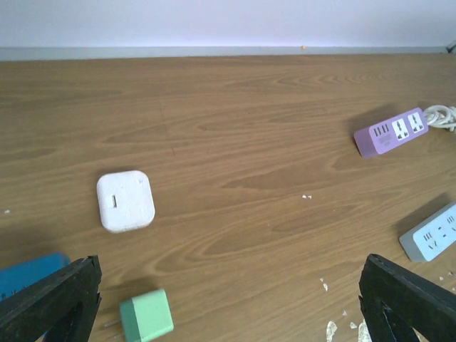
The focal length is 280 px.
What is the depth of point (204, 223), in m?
0.343
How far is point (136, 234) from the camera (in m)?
0.314
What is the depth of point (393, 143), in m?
0.468
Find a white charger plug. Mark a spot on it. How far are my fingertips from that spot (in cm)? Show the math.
Where the fingertips would meet: at (229, 274), depth ≈ 9.5 cm
White charger plug: at (124, 192), depth ≈ 30.9 cm
Forward = object depth - fingertip depth = 30.9 - 9.5 = 21.4 cm
Right of the fingertips ≈ -11.4 cm
Down from the fingertips ≈ -1.4 cm
Distance = √(forward² + right² + down²) = √(21.4² + (-11.4)² + (-1.4)²) = 24.3 cm
